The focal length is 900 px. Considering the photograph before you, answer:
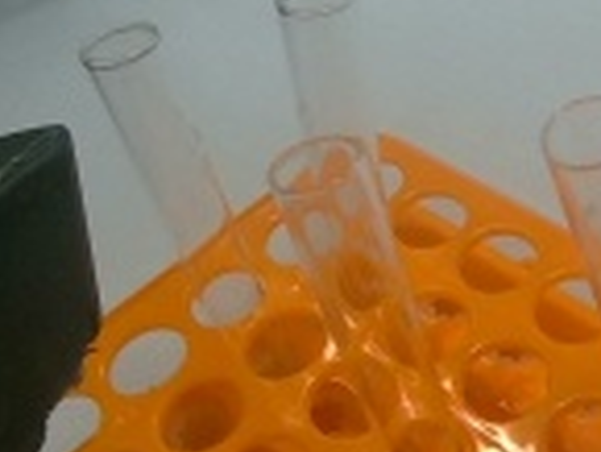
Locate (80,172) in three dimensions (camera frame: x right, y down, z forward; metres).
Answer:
(-0.077, -0.020, 0.349)

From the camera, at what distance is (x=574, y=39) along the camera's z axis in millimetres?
323

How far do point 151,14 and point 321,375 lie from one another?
266 millimetres

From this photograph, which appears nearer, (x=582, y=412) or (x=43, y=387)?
(x=43, y=387)

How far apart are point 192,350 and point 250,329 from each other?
13 mm

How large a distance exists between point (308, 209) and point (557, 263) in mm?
79

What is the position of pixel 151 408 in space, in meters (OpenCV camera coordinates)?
(-0.029, 0.038, 0.200)

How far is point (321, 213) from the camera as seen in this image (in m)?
0.138

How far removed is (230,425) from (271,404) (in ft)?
0.048

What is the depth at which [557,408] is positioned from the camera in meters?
0.169

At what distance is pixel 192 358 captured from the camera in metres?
0.206

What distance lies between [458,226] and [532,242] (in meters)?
0.020

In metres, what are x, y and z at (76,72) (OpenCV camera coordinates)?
(-0.091, -0.065, 0.399)

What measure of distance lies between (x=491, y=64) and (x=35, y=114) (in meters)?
0.184

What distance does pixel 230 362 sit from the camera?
0.202 metres

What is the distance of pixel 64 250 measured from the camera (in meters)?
0.087

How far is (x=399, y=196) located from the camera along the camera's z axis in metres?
0.223

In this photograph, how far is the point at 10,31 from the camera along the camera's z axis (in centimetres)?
43.8

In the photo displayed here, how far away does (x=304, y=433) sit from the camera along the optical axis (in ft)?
0.602

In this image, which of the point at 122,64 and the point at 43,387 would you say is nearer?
the point at 43,387
